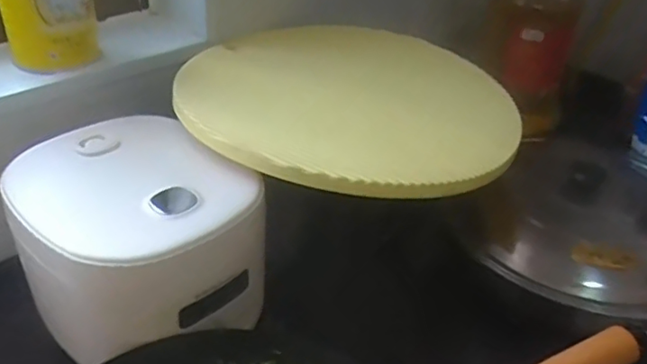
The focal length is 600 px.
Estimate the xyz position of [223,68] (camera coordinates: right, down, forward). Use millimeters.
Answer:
(-125, -142, 754)

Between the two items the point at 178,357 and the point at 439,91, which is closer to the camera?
the point at 178,357

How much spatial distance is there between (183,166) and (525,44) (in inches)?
27.67

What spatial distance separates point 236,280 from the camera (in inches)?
22.66

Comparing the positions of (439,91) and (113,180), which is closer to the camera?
(113,180)

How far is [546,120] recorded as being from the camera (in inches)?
44.54

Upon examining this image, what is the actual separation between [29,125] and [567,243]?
61.0 cm

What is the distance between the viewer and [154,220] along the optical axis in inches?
21.06

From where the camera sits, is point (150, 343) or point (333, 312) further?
point (333, 312)

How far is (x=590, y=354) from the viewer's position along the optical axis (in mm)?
518

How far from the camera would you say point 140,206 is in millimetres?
549

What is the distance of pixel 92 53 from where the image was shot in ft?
2.303

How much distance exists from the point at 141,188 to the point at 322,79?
0.289 m

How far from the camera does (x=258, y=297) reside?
606 millimetres

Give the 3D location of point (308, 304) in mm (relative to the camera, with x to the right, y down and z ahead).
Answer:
(-20, 165, 808)

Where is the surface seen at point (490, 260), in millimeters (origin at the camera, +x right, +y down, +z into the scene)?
(183, 86, 659)

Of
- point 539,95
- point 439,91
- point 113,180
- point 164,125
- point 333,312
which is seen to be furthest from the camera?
point 539,95

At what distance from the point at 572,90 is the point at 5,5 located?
0.980 meters

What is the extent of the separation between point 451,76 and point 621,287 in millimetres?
306

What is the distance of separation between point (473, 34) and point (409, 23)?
0.192m

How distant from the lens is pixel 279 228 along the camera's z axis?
78.8 centimetres

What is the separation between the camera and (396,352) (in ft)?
2.577

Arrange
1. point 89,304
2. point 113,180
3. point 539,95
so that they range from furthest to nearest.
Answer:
point 539,95 > point 113,180 > point 89,304
